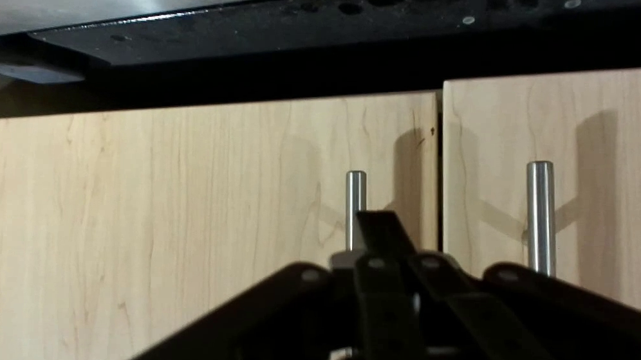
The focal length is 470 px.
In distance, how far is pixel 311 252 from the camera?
0.300m

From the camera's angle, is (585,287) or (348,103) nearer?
(585,287)

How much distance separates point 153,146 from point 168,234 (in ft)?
0.213

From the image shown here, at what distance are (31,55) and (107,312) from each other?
0.211 meters

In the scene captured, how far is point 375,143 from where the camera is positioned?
0.976 ft

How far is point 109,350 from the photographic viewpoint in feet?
1.088

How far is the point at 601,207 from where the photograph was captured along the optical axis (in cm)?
25.4

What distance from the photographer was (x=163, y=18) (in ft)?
1.077

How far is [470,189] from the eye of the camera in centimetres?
26.9

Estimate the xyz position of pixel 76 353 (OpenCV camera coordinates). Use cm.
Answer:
(-18.2, 13.0, 33.9)

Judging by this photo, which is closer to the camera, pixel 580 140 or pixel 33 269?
pixel 580 140

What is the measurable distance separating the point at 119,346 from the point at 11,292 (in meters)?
0.109

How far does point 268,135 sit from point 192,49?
127 millimetres

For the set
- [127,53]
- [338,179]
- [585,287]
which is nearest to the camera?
[585,287]

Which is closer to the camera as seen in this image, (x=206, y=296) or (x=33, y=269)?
(x=206, y=296)

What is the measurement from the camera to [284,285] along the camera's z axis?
4.49 inches

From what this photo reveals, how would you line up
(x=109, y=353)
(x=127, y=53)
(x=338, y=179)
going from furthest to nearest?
1. (x=127, y=53)
2. (x=109, y=353)
3. (x=338, y=179)

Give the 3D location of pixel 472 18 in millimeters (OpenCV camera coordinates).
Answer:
(102, -109, 330)

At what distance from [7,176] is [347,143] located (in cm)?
28.1

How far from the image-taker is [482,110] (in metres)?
0.271

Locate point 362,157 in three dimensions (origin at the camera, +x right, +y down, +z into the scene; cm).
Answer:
(2.6, -1.4, 29.9)

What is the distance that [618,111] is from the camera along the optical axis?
0.846 feet
